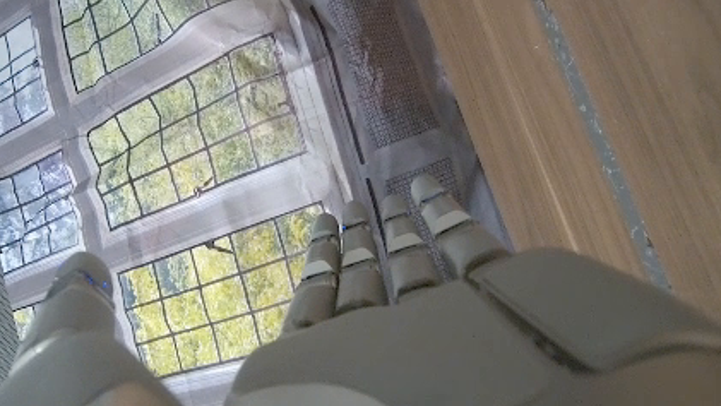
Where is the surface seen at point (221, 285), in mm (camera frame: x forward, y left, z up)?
(514, 200, -108)

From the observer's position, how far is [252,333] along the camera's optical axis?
512 mm

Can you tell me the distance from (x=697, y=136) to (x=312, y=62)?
0.40 m

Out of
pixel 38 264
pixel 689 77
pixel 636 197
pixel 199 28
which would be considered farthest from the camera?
pixel 38 264

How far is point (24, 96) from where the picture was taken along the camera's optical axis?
1.884 ft

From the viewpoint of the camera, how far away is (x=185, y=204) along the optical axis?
0.53m

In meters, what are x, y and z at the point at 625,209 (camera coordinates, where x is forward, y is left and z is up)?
(0.303, -0.179, -0.005)

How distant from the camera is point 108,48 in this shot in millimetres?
550

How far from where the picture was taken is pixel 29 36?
1.909 feet

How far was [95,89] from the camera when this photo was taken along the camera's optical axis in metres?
0.55

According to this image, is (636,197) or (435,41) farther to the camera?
(435,41)

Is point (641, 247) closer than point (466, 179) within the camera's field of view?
Yes

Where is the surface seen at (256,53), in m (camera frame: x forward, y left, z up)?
(0.517, 0.147, 0.189)

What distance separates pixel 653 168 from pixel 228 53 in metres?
0.47

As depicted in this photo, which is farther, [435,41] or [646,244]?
[435,41]

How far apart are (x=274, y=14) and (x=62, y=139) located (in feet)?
1.34

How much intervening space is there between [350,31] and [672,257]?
0.41 meters

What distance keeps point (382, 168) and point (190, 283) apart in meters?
0.31

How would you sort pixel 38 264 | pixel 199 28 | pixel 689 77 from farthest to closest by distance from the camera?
pixel 38 264 > pixel 199 28 > pixel 689 77

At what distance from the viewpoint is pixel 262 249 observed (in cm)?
51.6

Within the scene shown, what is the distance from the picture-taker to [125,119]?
54.3 cm

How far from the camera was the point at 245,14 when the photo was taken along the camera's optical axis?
51.6 centimetres

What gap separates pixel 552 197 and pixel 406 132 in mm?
196
